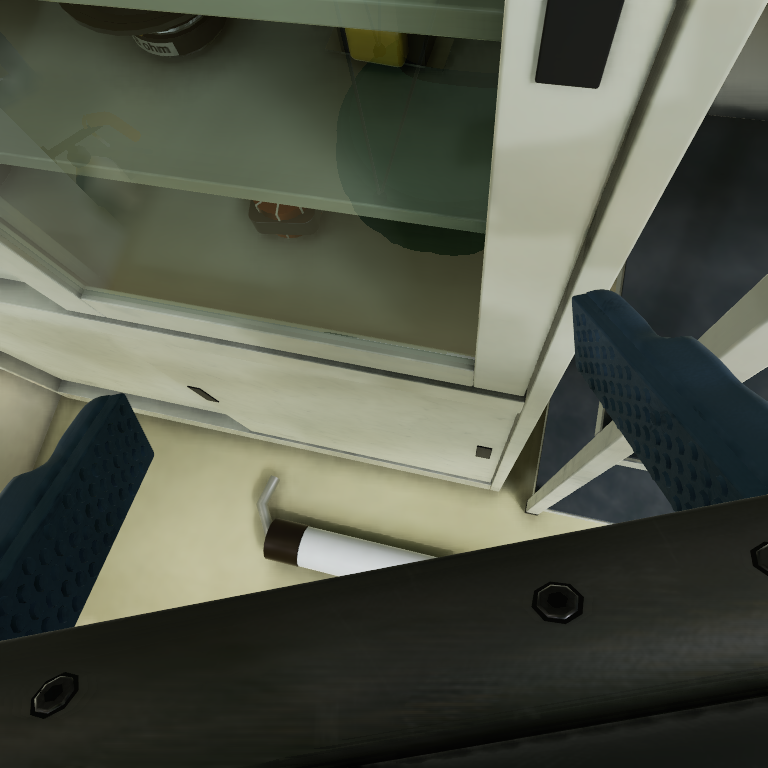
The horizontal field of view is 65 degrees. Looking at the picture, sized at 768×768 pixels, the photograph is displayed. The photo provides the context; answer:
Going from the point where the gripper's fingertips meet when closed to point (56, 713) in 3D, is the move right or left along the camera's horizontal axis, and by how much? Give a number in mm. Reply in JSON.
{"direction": "left", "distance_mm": 24}

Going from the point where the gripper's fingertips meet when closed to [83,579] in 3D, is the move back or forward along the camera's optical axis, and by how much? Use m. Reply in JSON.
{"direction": "back", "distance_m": 0.035}

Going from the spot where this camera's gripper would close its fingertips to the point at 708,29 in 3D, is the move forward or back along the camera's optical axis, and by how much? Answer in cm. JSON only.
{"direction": "forward", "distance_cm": 2.3}

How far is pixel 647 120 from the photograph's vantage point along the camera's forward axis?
0.701 ft

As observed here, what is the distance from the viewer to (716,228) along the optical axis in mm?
636

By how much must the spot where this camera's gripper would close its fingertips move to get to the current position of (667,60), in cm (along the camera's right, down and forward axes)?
(9.6, -10.0, 3.7)

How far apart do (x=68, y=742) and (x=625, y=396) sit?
0.337 feet

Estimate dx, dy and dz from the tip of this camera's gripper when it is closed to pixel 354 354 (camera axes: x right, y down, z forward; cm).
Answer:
(-2.0, -2.7, 42.8)

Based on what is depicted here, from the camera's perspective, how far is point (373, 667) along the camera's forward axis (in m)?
0.056

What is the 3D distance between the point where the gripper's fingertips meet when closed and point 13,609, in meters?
0.084

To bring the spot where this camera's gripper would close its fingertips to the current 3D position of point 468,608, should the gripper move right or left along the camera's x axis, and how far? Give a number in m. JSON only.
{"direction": "right", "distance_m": 0.016}

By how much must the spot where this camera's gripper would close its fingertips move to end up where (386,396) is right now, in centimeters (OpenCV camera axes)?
(1.1, 1.6, 55.8)

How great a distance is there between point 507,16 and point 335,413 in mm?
714

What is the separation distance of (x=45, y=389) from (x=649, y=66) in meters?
1.457

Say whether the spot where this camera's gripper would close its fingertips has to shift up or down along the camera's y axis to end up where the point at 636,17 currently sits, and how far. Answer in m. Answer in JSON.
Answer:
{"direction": "up", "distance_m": 0.109}

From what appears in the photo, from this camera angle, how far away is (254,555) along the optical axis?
4.165ft

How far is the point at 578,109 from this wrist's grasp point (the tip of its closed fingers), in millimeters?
145

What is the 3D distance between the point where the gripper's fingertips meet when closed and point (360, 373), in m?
0.469

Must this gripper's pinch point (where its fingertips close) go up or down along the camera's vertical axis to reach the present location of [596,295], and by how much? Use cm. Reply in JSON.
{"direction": "up", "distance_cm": 1.9}

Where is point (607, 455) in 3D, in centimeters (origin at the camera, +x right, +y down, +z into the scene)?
(21.5, 6.9, 58.3)
